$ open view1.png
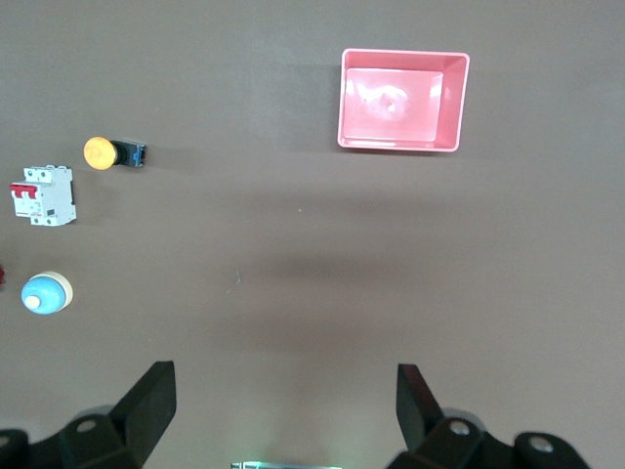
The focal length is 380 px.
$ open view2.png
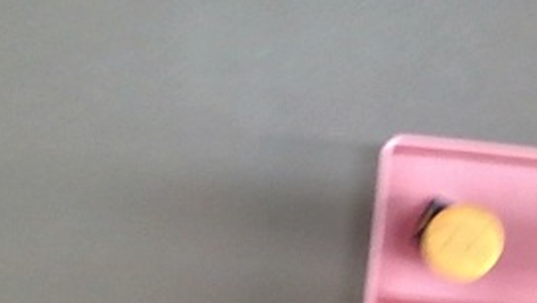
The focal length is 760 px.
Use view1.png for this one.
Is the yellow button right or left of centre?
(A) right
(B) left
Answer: B
